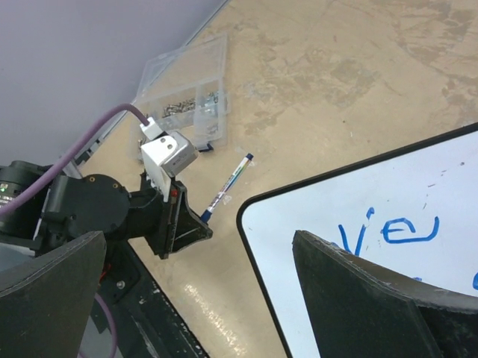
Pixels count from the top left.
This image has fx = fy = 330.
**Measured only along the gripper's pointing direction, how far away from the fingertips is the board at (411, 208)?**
3.3 in

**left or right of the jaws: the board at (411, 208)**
right

